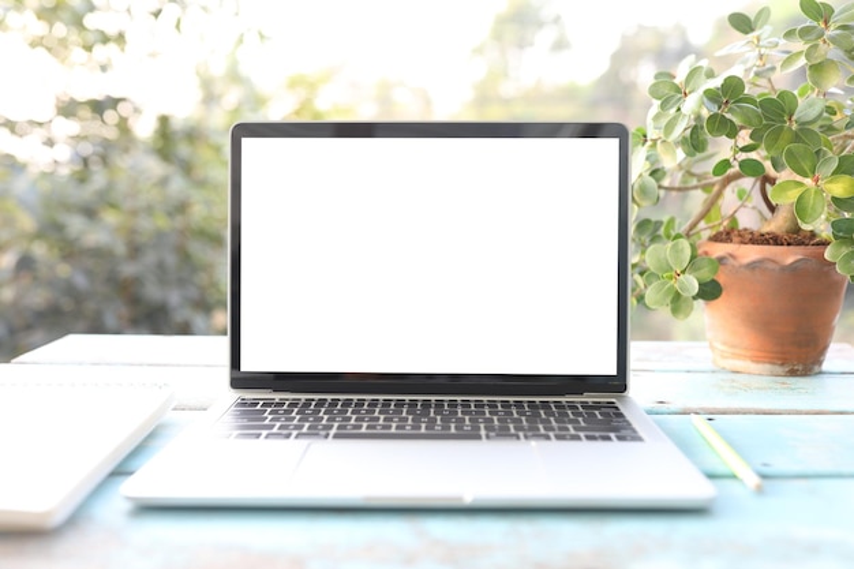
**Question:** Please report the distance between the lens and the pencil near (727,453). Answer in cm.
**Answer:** 74

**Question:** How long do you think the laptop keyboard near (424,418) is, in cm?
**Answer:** 28

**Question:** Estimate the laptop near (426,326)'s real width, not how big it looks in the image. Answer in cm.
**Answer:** 30

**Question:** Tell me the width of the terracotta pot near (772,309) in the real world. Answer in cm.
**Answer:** 13

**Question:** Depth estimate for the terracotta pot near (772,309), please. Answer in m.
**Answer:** 0.93

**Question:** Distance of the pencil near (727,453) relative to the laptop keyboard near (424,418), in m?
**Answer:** 0.20

